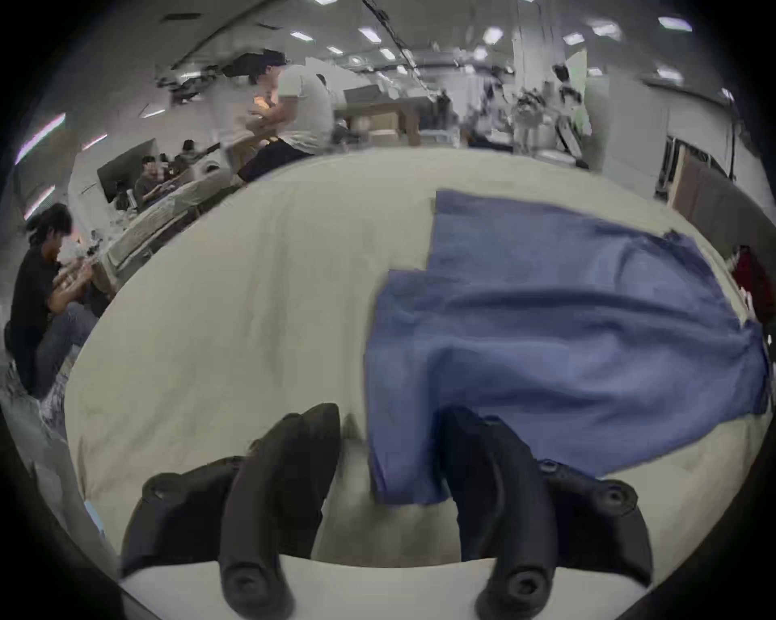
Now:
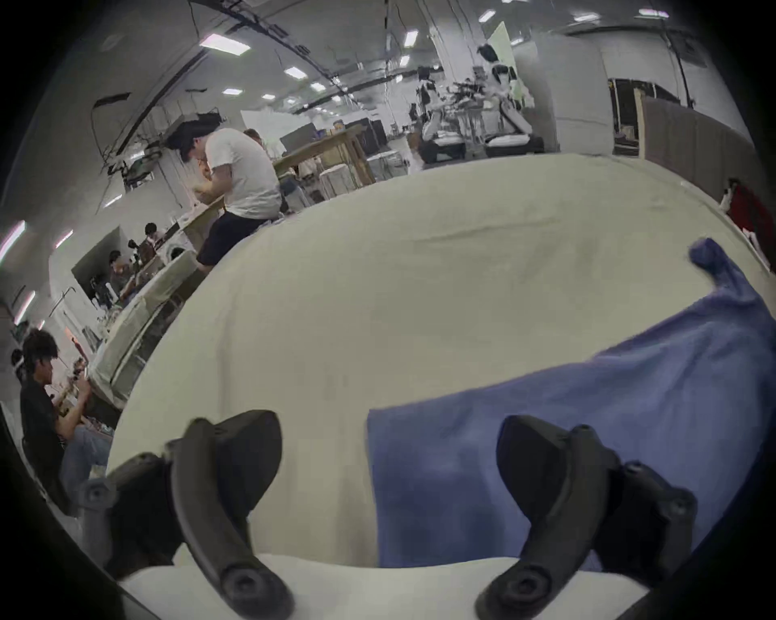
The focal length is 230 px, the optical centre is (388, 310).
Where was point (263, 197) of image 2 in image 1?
[316, 136]
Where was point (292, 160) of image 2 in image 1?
[350, 112]
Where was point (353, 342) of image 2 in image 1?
[405, 208]
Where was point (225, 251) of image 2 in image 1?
[270, 170]
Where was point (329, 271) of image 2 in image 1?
[386, 180]
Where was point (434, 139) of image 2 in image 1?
[486, 135]
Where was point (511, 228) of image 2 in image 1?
[530, 189]
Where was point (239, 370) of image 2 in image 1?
[299, 218]
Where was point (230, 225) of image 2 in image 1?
[280, 151]
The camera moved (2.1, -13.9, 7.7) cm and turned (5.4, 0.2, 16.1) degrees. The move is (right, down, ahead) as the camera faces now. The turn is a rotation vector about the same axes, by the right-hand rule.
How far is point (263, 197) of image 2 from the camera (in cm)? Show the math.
Match in image 1: (316, 136)
Lens distortion: too large to triangulate
Estimated depth ~ 105.7 cm
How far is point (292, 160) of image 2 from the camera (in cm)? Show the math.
Match in image 1: (350, 112)
Lens distortion: too large to triangulate
Estimated depth ~ 122.7 cm
